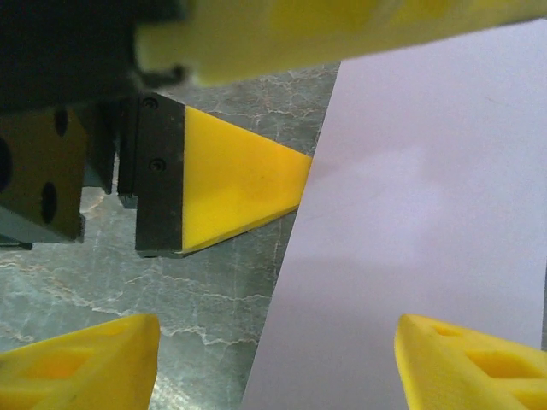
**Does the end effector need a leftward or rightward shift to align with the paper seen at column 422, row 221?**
right

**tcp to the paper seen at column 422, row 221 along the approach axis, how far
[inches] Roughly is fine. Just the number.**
2

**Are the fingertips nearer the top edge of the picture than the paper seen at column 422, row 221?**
no

